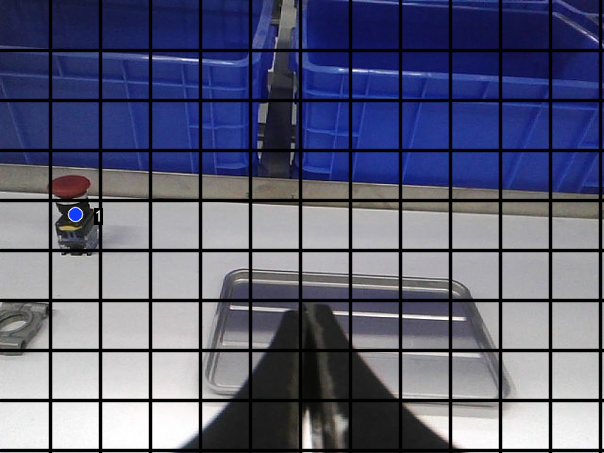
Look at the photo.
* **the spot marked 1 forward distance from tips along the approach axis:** 333 millimeters
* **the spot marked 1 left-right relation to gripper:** left
